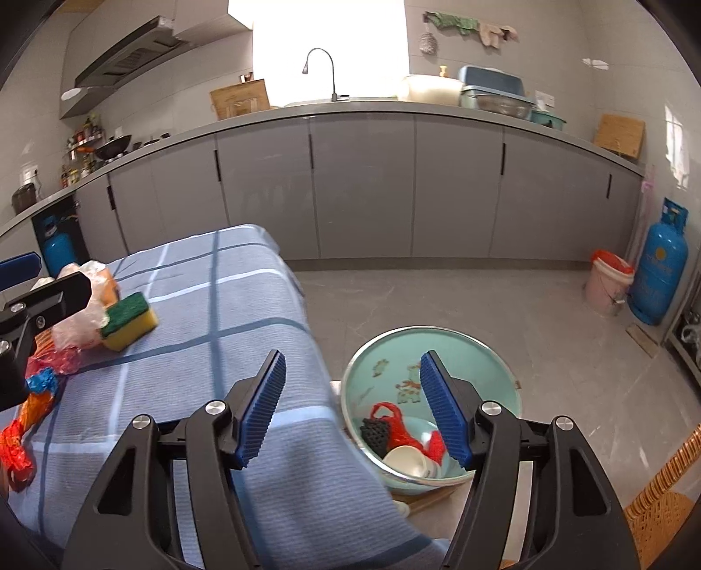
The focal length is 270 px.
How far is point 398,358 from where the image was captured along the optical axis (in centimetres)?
38.6

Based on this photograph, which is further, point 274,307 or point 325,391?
point 274,307

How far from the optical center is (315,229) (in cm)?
118.5

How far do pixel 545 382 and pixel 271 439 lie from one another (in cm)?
90.2

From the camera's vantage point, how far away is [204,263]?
0.351 metres

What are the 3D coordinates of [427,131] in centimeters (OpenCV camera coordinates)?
(30.6, -62.8, 92.8)

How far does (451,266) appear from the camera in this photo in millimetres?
1266

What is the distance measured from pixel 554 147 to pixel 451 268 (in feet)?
2.732

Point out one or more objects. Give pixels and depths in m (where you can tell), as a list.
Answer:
- red bag (405, 432)
- white cup (410, 461)
- blue checked cloth (210, 316): 0.250 m
- green basin (475, 372): 0.338 m

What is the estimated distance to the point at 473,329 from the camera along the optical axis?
3.058 feet

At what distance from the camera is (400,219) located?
1146 millimetres

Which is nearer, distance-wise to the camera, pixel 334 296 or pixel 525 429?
pixel 525 429

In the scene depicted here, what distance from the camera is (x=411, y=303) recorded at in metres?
1.083

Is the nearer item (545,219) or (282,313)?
(282,313)

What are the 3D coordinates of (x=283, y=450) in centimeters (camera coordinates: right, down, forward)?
(-3.9, 9.4, 13.4)

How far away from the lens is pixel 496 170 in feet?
3.246

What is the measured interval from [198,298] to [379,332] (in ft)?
2.451

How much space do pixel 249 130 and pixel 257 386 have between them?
116.4 cm
